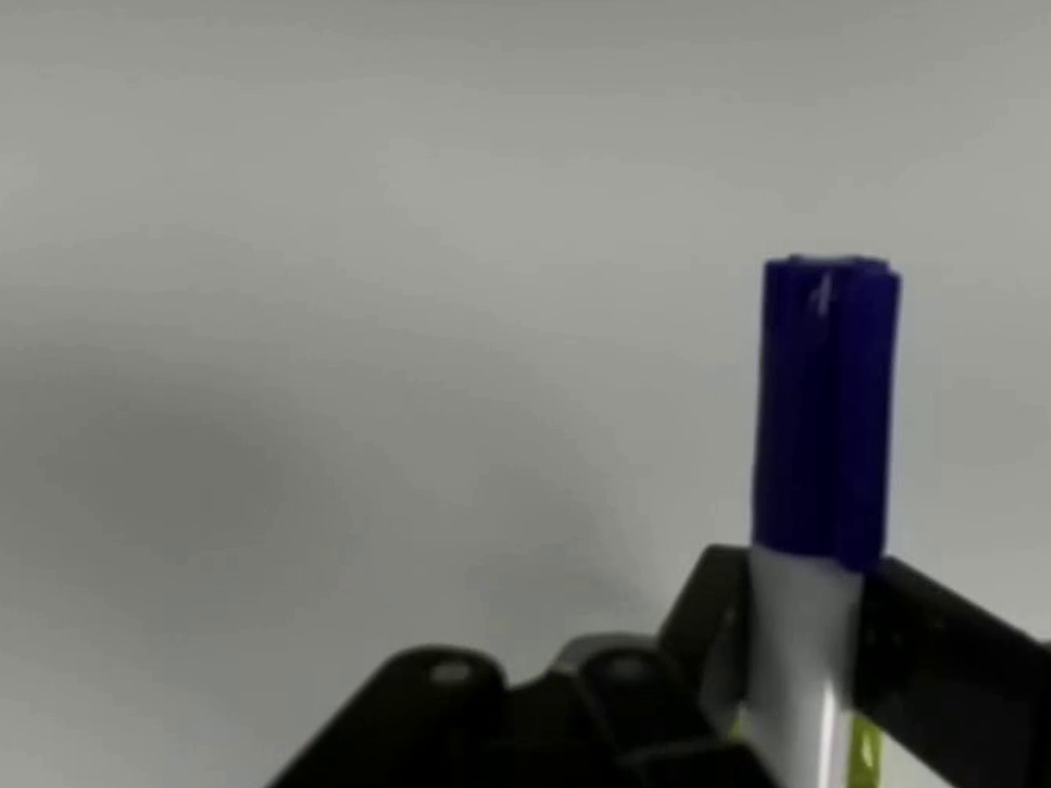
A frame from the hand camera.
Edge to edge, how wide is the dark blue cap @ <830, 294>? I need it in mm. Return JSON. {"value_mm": 17}
